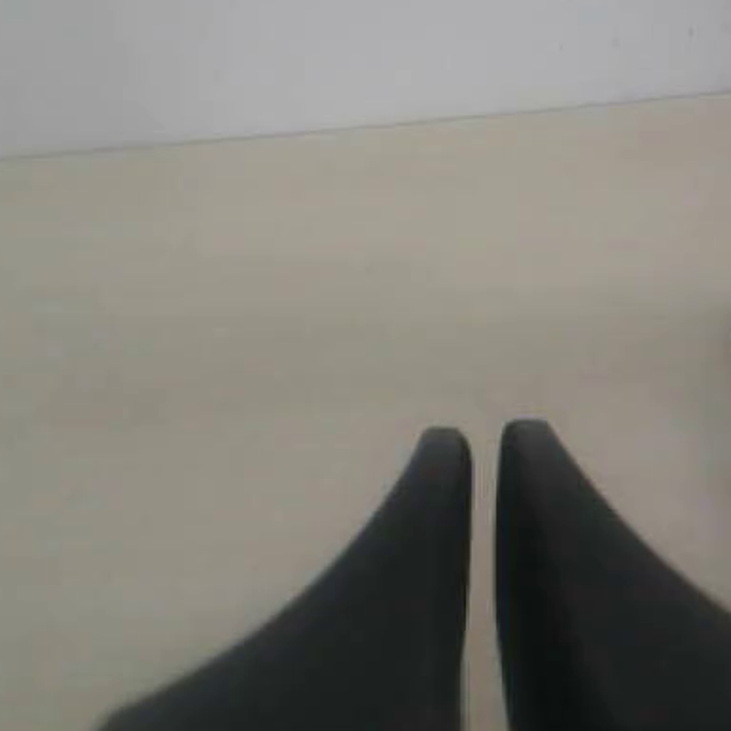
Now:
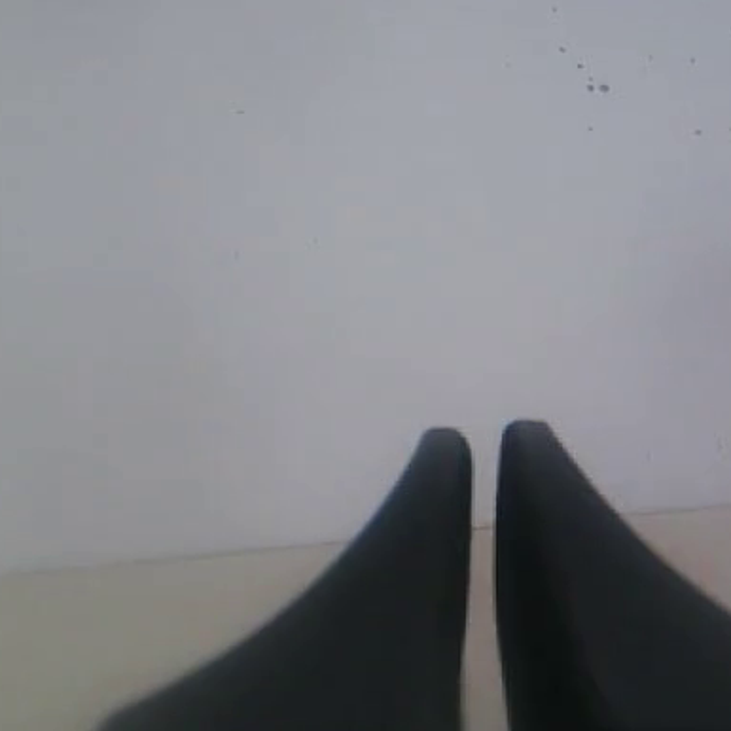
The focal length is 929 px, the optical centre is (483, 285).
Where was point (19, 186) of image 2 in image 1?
out of view
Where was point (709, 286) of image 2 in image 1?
out of view
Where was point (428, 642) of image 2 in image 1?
on the gripper
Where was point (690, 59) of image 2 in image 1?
out of view
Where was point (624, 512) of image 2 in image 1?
[584, 101]
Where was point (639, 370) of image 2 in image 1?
out of view
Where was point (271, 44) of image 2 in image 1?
out of view
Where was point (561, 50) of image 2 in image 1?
out of view
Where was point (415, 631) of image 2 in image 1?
on the gripper
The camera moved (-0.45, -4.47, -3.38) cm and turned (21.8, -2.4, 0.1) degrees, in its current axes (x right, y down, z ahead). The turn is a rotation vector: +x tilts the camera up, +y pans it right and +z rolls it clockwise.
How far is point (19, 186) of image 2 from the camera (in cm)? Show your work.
Match in image 1: out of view, so can't triangulate
Estimated depth ≈ 64.9 cm
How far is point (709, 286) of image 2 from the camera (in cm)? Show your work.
Match in image 1: out of view, so can't triangulate
Estimated depth ≈ 65.8 cm
